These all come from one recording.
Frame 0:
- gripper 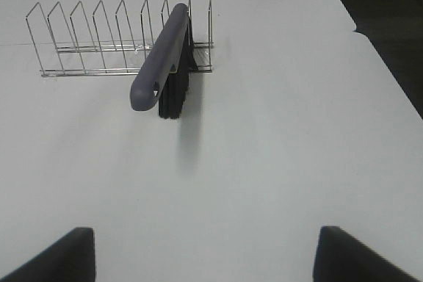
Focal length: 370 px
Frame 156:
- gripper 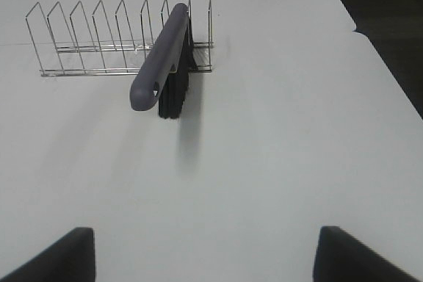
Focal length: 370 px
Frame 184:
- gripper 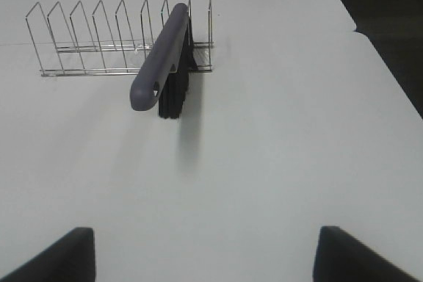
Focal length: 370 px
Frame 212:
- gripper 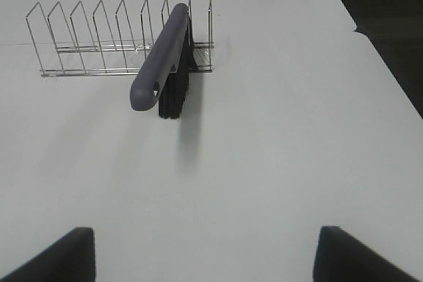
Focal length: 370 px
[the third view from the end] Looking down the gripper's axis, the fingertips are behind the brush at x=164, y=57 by 14.7 in.
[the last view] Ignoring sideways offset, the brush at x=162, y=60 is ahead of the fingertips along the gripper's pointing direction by 14.3 in.
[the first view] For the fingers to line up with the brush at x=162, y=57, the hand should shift 1.8 in to the left.
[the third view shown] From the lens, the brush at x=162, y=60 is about 17.7 in away.
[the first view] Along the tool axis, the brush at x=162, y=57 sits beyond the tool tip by 14.6 in.
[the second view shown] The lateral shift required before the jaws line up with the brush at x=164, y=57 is 1.7 in to the left.
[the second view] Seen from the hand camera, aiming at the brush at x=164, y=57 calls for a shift up.
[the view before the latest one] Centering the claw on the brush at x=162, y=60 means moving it 1.8 in to the left and 0.9 in up.
